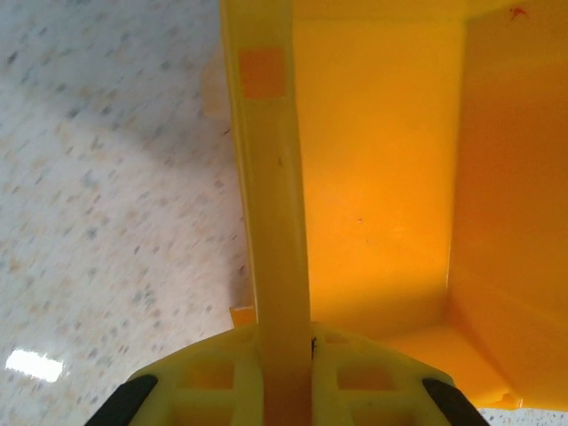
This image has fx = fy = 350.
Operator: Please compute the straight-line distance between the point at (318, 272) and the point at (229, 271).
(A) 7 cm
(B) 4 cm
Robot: (B) 4 cm
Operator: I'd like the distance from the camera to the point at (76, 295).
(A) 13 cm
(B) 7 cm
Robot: (A) 13 cm
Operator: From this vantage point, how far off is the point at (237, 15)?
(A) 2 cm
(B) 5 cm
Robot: (B) 5 cm
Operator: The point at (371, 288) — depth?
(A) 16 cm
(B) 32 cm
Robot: (A) 16 cm
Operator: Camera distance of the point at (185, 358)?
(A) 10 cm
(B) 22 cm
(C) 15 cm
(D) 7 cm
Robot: (D) 7 cm
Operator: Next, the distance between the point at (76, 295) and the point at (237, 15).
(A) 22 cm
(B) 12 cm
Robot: (B) 12 cm
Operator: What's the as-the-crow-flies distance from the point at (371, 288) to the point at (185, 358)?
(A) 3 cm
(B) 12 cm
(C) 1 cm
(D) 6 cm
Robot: (B) 12 cm
